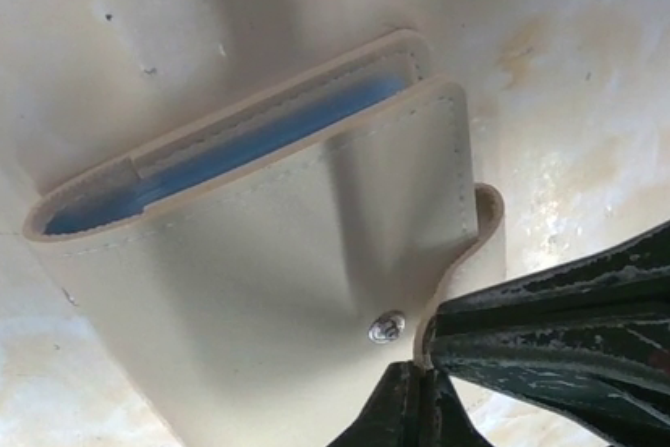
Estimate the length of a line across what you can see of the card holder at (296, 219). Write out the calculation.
Real size ≈ 8.0 cm
Opposite edges: (124, 369), (465, 108)
Apparent size = √((465 - 124)² + (369 - 108)²) = 429 px
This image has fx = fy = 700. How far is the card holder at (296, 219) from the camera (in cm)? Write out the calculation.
Distance from the camera = focal length · real size / apparent size = 700 · 8.0 / 429 = 13.1 cm
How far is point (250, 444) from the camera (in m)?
0.159
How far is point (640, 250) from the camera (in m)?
0.105
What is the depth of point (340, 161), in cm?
12.0
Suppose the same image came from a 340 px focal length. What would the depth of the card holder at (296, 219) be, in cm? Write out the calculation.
Distance from the camera = focal length · real size / apparent size = 340 · 8.0 / 429 = 6.3 cm
